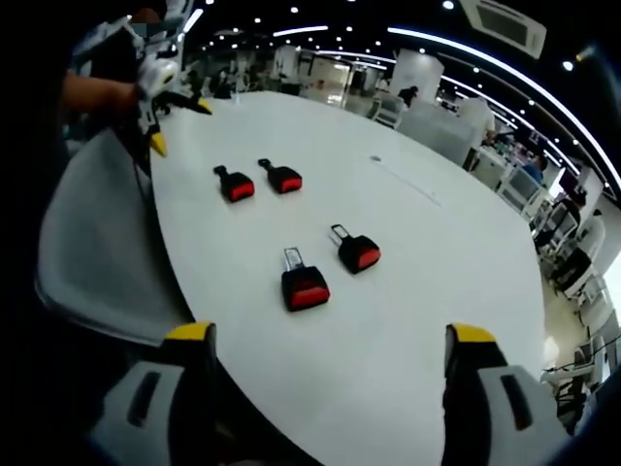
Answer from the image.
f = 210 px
less depth (pixel [432, 363] vs pixel [387, 208]) = pixel [432, 363]
less depth (pixel [297, 354] vs pixel [336, 300]) = pixel [297, 354]
less depth (pixel [335, 354] vs pixel [426, 211]) = pixel [335, 354]
